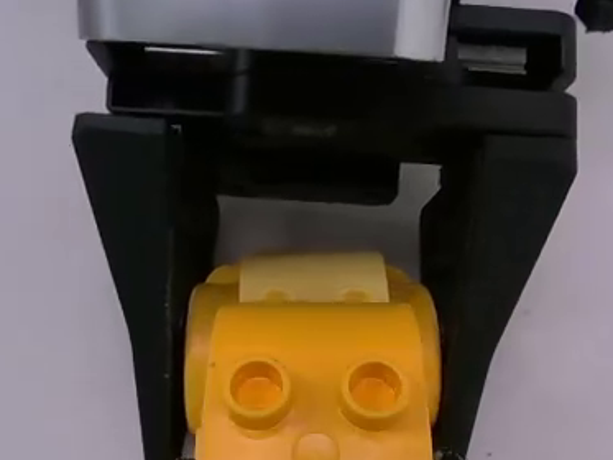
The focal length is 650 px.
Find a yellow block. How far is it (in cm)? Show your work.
Location: (309, 393)
Endpoints: (196, 450), (431, 450)
Span in the image = 431 - 196 = 235 px
Physical span ≈ 3.2 cm
Depth = focal length * physical span / span in the image = 650 * 3.2 / 235 = 8.9 cm
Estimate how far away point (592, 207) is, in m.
0.20
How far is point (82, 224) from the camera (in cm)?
19.1
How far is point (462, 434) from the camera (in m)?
0.14
